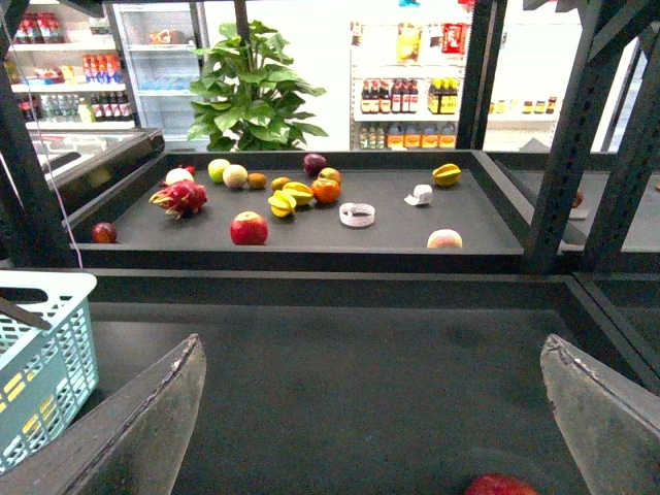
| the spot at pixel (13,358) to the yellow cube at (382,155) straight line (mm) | not in this picture |
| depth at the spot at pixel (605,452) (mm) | 78 |
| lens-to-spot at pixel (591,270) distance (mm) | 826 |
